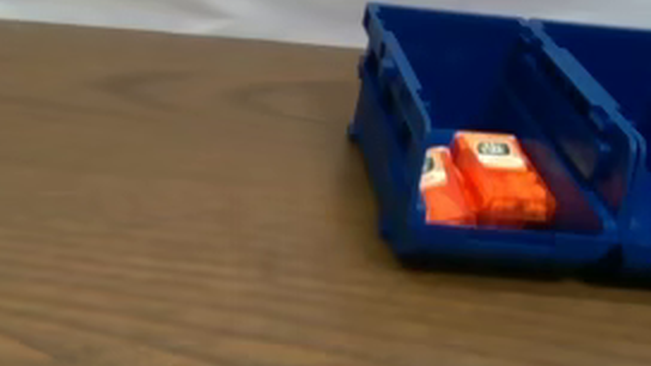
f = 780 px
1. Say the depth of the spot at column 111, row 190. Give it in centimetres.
41.9 centimetres
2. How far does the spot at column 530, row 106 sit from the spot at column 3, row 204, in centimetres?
30.2 centimetres
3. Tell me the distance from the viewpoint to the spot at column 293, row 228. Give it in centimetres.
42.2 centimetres
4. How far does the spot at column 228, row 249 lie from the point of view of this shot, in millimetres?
395 millimetres
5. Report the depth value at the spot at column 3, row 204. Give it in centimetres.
38.7 centimetres
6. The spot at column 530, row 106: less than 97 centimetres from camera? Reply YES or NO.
YES
